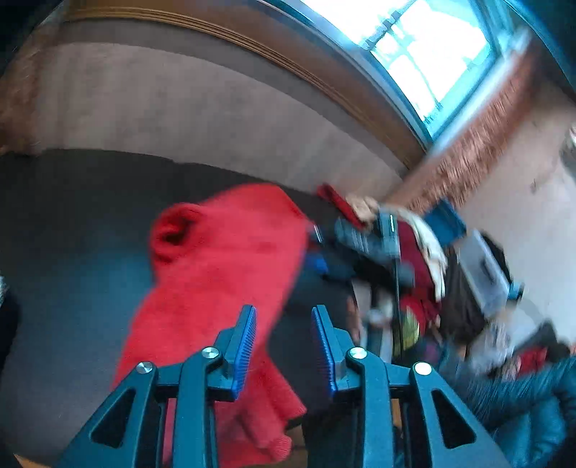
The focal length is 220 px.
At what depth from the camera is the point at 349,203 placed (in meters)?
0.81

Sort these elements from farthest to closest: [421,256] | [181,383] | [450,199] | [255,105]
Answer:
[450,199]
[421,256]
[255,105]
[181,383]

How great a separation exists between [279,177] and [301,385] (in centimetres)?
55.8

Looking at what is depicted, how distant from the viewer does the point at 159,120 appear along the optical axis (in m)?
0.37

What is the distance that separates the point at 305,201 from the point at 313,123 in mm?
223

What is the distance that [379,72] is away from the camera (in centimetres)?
45.0

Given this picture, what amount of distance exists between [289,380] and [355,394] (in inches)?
8.39

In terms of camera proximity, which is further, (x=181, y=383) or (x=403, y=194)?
(x=403, y=194)

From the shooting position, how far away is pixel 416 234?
0.59 meters

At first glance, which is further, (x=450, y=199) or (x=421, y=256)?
(x=450, y=199)

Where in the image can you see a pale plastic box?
(482,274)

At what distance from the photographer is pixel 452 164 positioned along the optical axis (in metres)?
0.71

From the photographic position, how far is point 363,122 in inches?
22.92

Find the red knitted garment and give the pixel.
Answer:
(223, 274)

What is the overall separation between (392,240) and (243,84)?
0.44m

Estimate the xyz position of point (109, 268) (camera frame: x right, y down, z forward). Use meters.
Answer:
(-0.209, 0.028, 0.198)

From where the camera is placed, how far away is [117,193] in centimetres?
26.4

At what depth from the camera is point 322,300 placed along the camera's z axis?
1.240 feet

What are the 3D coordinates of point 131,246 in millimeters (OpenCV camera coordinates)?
(-199, 2, 235)
